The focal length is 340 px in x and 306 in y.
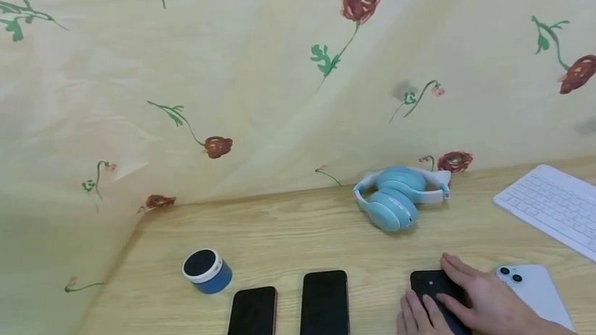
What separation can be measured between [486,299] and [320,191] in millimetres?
401

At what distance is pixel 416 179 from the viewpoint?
1.954 ft

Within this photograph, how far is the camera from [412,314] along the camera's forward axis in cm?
44.3

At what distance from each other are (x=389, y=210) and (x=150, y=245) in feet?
1.571

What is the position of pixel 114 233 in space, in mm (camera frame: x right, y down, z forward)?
(-344, 141, 687)

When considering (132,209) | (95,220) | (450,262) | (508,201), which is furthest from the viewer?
(132,209)

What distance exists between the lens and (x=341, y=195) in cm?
69.7

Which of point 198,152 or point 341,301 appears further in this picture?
point 198,152

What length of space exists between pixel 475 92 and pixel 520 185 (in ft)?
0.688

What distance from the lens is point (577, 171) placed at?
574mm

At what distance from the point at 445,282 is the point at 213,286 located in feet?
1.218

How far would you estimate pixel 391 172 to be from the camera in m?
0.616

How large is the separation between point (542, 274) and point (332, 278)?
0.305m

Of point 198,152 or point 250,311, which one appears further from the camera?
point 198,152

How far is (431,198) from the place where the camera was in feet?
1.858

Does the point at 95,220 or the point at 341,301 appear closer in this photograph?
the point at 341,301

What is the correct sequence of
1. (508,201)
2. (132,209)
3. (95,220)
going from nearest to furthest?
(508,201)
(95,220)
(132,209)

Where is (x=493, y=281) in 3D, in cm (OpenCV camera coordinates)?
(24.5, 16.0, 40.3)

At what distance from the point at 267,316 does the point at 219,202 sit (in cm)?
34.1

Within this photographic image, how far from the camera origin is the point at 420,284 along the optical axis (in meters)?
0.491

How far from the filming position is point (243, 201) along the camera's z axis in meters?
0.777

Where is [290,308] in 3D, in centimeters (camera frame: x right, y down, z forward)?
(-1.1, 24.1, 52.6)

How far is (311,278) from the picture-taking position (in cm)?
54.4
